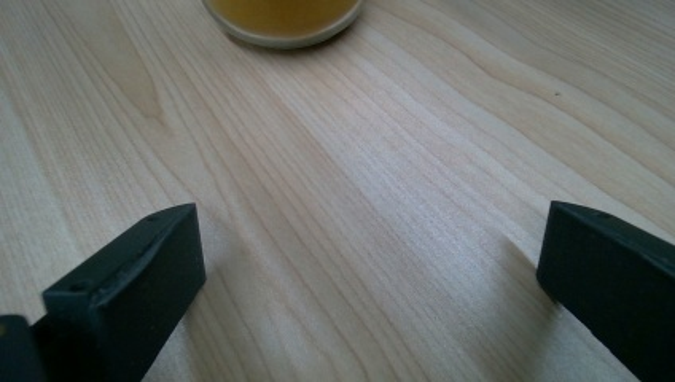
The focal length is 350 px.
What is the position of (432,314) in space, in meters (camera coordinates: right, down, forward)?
(0.007, 0.009, 0.025)

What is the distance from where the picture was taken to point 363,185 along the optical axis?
1.17 inches

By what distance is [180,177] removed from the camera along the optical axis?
3.1 cm

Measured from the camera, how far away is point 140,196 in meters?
0.03

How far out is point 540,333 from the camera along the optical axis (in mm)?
22

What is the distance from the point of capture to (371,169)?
0.099ft

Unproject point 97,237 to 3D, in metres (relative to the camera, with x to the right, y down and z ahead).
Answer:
(-0.021, 0.004, 0.030)

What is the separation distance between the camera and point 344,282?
2.6 cm

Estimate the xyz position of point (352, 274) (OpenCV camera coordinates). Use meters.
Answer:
(0.001, 0.006, 0.026)

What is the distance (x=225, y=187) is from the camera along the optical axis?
31mm

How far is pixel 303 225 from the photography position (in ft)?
0.09

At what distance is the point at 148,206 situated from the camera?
31mm
